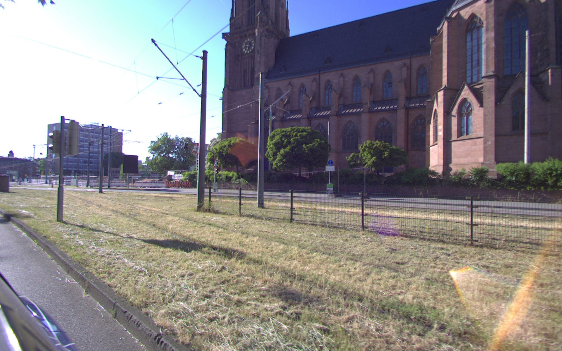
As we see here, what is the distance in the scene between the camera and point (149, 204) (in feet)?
54.4

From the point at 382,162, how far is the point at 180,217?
2277cm

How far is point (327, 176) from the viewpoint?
111ft

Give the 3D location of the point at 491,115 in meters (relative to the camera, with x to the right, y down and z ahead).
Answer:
(20.66, -5.52, 28.11)

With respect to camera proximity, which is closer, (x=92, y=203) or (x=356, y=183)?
(x=92, y=203)

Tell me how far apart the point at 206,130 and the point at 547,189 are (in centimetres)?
2486

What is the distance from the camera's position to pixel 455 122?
31.5 m

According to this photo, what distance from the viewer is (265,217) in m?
11.0

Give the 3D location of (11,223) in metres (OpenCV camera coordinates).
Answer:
(-8.09, 1.45, 8.90)

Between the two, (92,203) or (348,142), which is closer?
(92,203)

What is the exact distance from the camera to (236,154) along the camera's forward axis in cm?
4129

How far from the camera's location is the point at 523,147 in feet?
89.2

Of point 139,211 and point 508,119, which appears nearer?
point 139,211

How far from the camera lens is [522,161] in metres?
27.1

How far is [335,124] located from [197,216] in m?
37.8

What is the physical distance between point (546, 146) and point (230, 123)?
51217 millimetres

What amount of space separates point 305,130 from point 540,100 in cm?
2294

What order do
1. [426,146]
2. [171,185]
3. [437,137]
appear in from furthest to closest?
1. [171,185]
2. [426,146]
3. [437,137]

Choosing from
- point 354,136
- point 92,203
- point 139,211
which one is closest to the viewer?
point 139,211

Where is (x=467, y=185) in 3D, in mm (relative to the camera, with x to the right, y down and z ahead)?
(16234, 856, 24808)

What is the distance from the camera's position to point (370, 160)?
28864 mm

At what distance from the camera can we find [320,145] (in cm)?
3366

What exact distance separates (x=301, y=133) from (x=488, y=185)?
1946 cm
